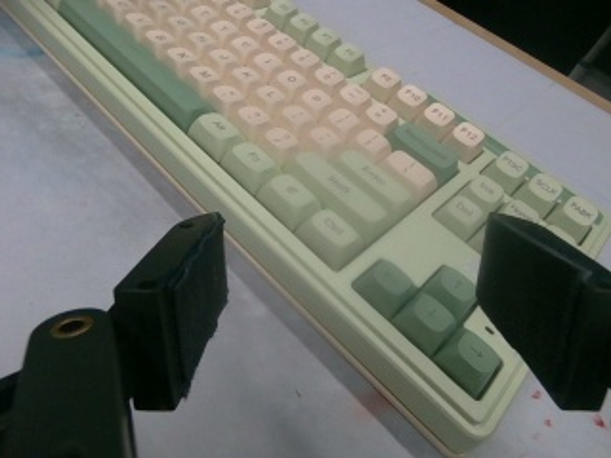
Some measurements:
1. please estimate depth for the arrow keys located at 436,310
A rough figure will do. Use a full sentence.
The arrow keys located at 436,310 is at a depth of 15 cm.
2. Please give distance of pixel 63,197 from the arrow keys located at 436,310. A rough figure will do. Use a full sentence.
Between pixel 63,197 and the arrow keys located at 436,310, the distance is 16 cm.
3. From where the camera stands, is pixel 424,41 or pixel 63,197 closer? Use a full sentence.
Between pixel 424,41 and pixel 63,197, the lens is nearest to pixel 63,197.
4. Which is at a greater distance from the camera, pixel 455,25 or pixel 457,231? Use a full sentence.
Of pixel 455,25 and pixel 457,231, the camera is farther from pixel 455,25.
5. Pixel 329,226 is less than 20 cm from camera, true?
yes
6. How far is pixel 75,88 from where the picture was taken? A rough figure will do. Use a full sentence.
From the lens, pixel 75,88 is about 22 cm away.
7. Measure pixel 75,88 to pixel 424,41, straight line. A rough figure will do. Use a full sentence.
Pixel 75,88 and pixel 424,41 sit about 30 cm from each other.
